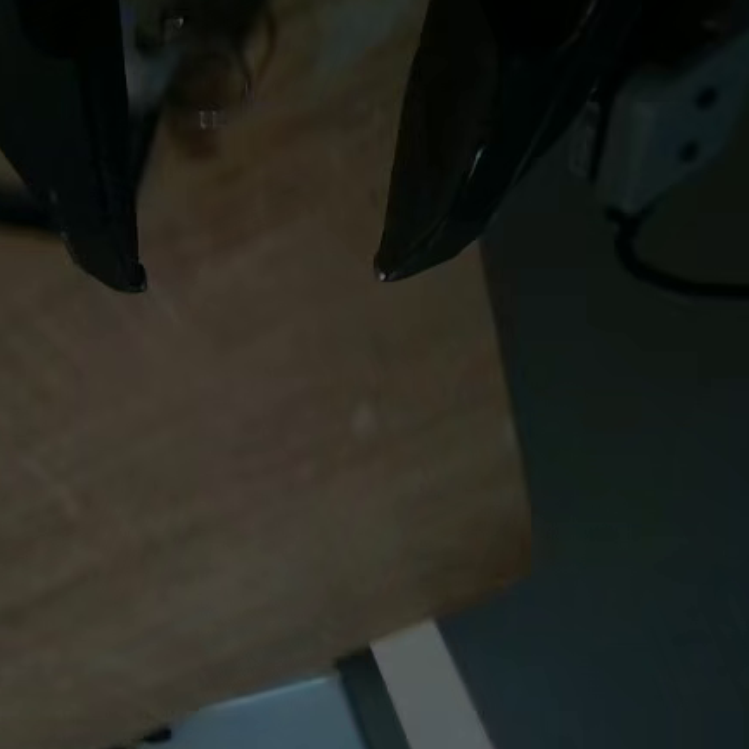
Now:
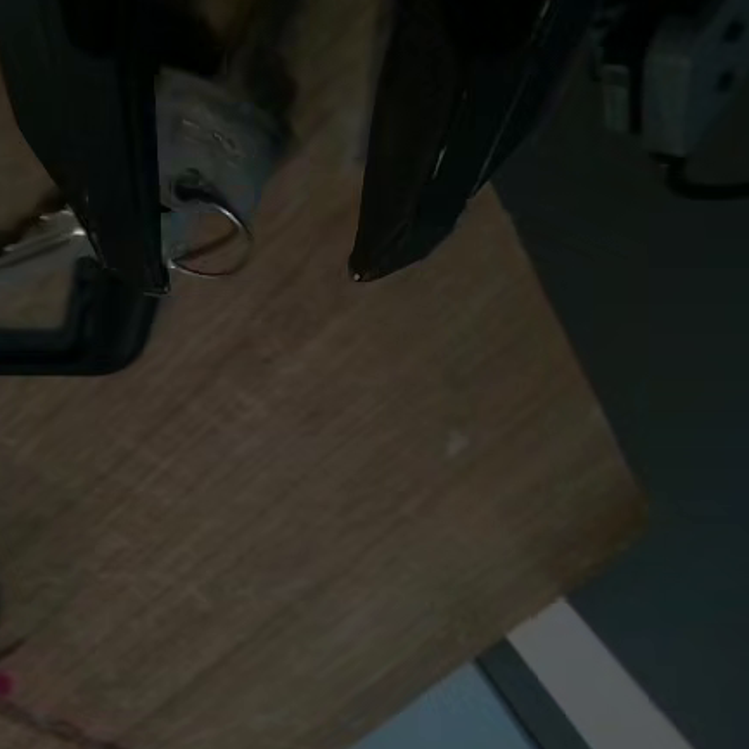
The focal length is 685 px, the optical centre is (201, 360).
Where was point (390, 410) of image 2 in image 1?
[304, 359]
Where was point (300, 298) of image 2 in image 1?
[238, 199]
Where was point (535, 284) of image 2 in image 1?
[478, 270]
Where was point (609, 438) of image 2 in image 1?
[514, 464]
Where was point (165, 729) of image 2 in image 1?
[5, 638]
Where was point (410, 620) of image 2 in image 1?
[279, 597]
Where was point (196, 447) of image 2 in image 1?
[97, 331]
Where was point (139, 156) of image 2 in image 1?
on the gripper
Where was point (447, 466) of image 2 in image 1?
[349, 440]
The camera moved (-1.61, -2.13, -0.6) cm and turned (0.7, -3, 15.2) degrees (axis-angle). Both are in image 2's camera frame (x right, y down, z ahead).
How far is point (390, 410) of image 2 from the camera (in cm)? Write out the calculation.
Match in image 1: (304, 359)
Lens distortion: small
Without the rotation = (304, 359) rotated by (-0.7, 3, -15.2) degrees = (338, 335)
Disparity in y = 335 - 410 = -75 px
Pixels from centre = 335 - 360 = -25 px
Depth = (focal length * move down - pixels from centre * move ahead) / disparity = (685 * (-2.13) - (-25) * (-0.6)) / (-75) = (-1459.05 - 15) / (-75) = -1474.05 / (-75) = 19.7 cm
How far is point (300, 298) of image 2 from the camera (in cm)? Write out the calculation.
Match in image 1: (238, 199)
Lens distortion: small
Without the rotation = (238, 199) rotated by (-0.7, 3, -15.2) degrees = (231, 199)
Disparity in y = 199 - 298 = -99 px
Pixels from centre = 199 - 360 = -161 px
Depth = (focal length * move down - pixels from centre * move ahead) / disparity = (685 * (-2.13) - (-161) * (-0.6)) / (-99) = (-1459.05 - 96.6) / (-99) = -1555.65 / (-99) = 15.7 cm
